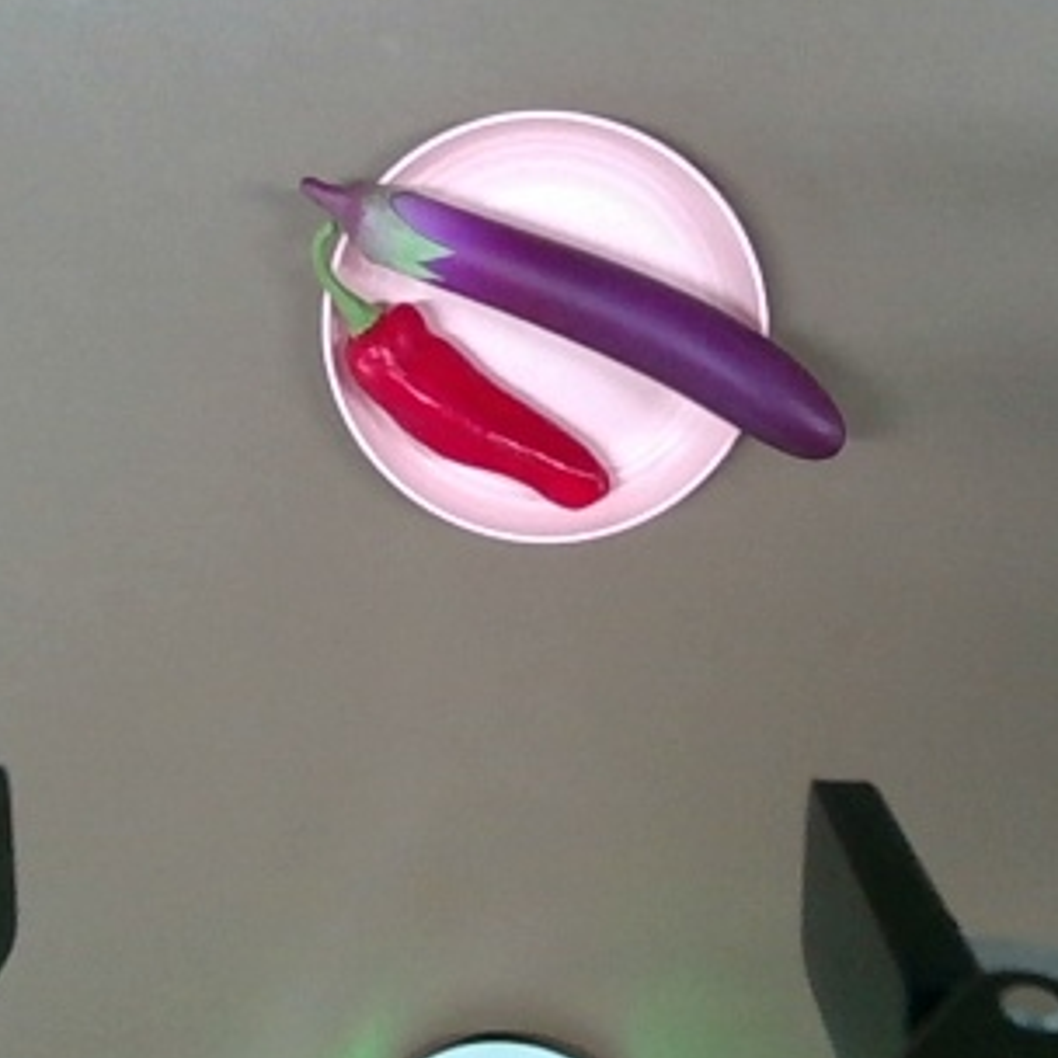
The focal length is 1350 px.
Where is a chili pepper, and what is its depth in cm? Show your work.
Pixel: (426, 384)
Edge pixels: (324, 288), (572, 506)
Span in the image = √((572 − 324)² + (506 − 288)²) = 330 px
Real span ≈ 15.0 cm
Depth = focal length × real span ÷ span in the image = 1350 × 15.0 ÷ 330 = 61.4 cm
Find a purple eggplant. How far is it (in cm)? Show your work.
Pixel: (579, 297)
Edge pixels: (314, 178), (845, 422)
Span in the image = √((845 − 314)² + (422 − 178)²) = 584 px
Real span ≈ 24.8 cm
Depth = focal length × real span ÷ span in the image = 1350 × 24.8 ÷ 584 = 57.3 cm
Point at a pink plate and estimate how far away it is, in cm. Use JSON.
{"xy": [589, 179], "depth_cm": 60.5}
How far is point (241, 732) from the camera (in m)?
0.695
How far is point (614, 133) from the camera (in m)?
0.581
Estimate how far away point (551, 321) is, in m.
0.576
